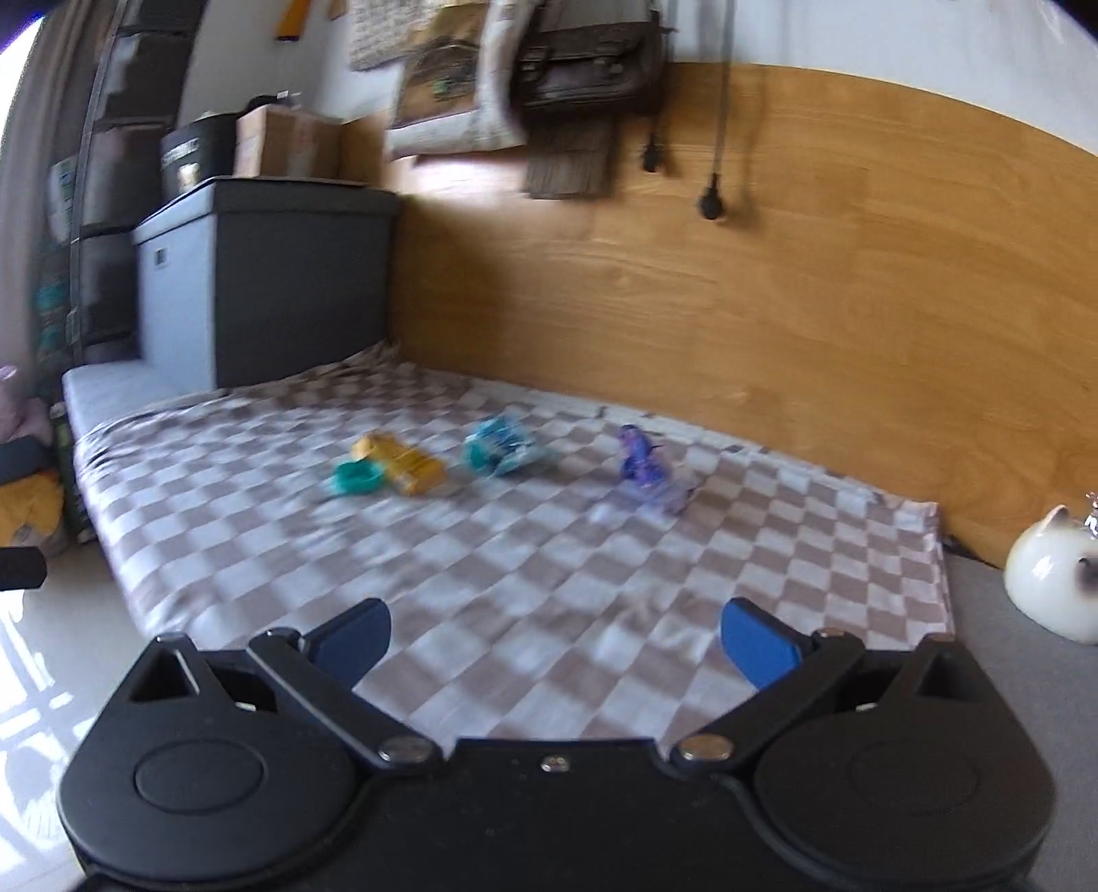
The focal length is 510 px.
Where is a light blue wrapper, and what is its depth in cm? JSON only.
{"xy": [500, 446], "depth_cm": 52.7}
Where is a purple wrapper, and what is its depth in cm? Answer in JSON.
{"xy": [645, 465], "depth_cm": 48.2}
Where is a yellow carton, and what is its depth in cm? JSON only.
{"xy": [403, 465], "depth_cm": 48.0}
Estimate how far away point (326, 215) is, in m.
0.70
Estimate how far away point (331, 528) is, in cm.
40.6
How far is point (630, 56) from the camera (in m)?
0.47
